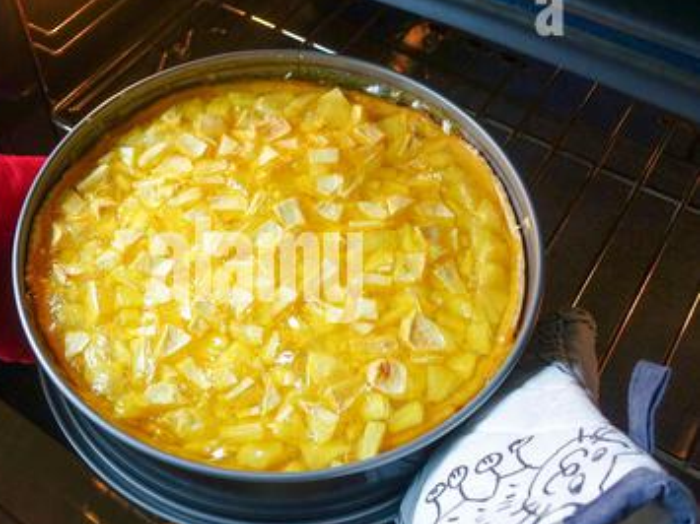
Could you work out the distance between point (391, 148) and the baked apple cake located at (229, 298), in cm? About 12.9 centimeters apart.
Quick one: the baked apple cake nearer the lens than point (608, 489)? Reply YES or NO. NO
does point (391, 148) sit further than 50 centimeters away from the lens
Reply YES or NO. YES
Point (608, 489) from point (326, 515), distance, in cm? It's about 15.1 centimeters.
